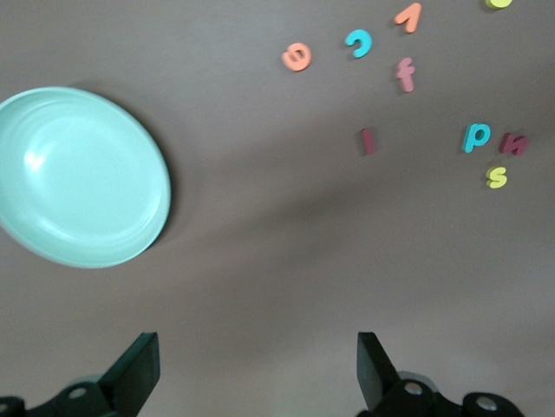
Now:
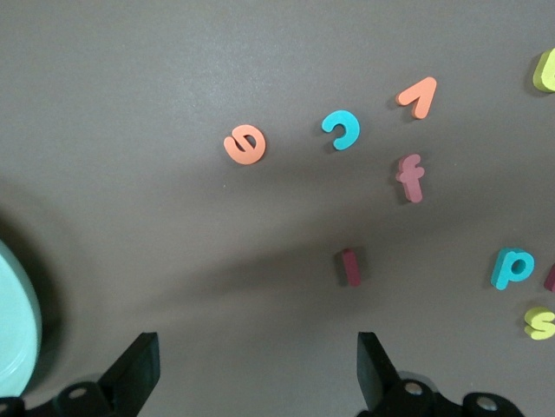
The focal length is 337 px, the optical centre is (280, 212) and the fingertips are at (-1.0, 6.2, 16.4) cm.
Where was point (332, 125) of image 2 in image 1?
[352, 40]
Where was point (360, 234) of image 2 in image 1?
[373, 118]
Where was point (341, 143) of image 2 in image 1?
[358, 53]
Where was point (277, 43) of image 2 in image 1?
out of view
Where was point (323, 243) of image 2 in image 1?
[349, 125]
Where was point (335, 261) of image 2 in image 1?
[357, 137]
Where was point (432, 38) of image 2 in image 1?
out of view
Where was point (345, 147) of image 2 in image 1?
[361, 55]
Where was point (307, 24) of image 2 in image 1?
out of view
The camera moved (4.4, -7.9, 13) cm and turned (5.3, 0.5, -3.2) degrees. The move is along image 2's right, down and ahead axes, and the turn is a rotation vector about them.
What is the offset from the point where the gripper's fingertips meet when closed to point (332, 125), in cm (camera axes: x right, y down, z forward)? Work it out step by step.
In image 1: (352, 40)
Lens distortion: small
Corrected for the turn = (352, 40) rotated by (-5.3, -0.5, 3.2) degrees = (354, 82)
Parallax in y = 82 - 125 = -43 px
Pixels from centre = 82 - 212 = -130 px
Depth = (focal length * move down - pixels from centre * move ahead) / parallax = (337 * (-7.9) - (-130) * 13) / (-43) = (-2662.3 - (-1690)) / (-43) = -972.3 / (-43) = 22.6 cm
Right of the camera = (x - centre x) * depth / focal length = (332 - 280) * 22.6 / 337 = 3.5 cm
Down from the camera = (y - centre y) * depth / focal length = (125 - 212) * 22.6 / 337 = -5.8 cm
Offset = (right, down, depth) - fingertips = (3.5, -5.8, 22.6) - (-1.0, 6.2, 16.4) = (4.5, -12.0, 6.2) cm
Between the fingers? no
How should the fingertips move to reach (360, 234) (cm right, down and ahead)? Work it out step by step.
In image 1: (373, 118)
Lens distortion: small
Corrected for the turn = (373, 118) rotated by (-5.3, -0.5, 3.2) degrees = (372, 156)
Parallax in y = 156 - 234 = -78 px
Pixels from centre = 156 - 212 = -56 px
Depth = (focal length * move down - pixels from centre * move ahead) / parallax = (337 * (-7.9) - (-56) * 13) / (-78) = (-2662.3 - (-728)) / (-78) = -1934.3 / (-78) = 24.8 cm
Right of the camera = (x - centre x) * depth / focal length = (360 - 280) * 24.8 / 337 = 5.9 cm
Down from the camera = (y - centre y) * depth / focal length = (234 - 212) * 24.8 / 337 = 1.6 cm
Offset = (right, down, depth) - fingertips = (5.9, 1.6, 24.8) - (-1.0, 6.2, 16.4) = (6.9, -4.6, 8.4) cm
Between the fingers? no
